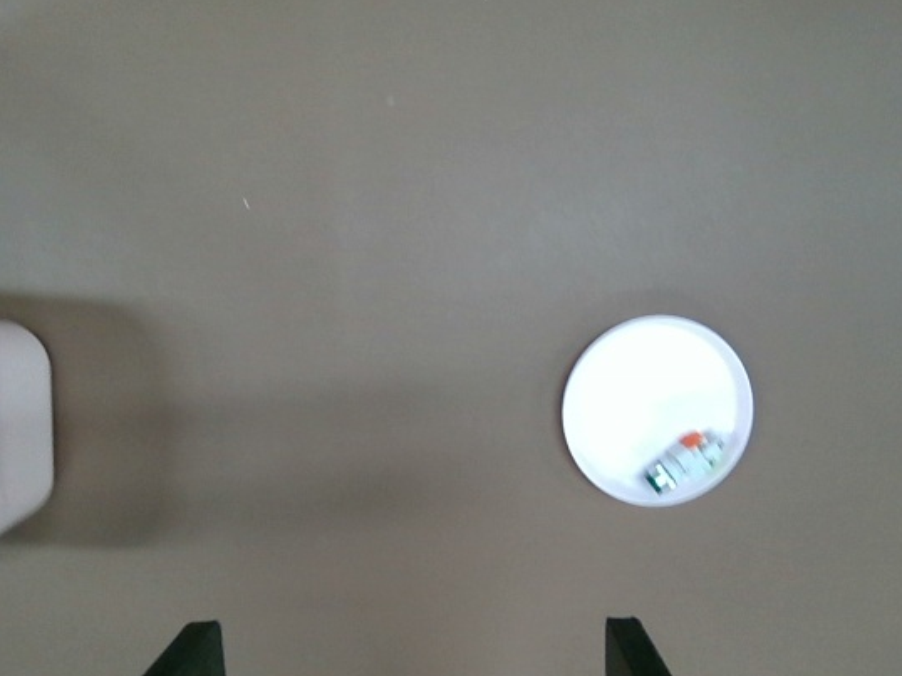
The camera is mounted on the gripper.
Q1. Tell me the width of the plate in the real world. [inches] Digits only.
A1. 7.4

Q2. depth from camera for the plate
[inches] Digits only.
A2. 25.2

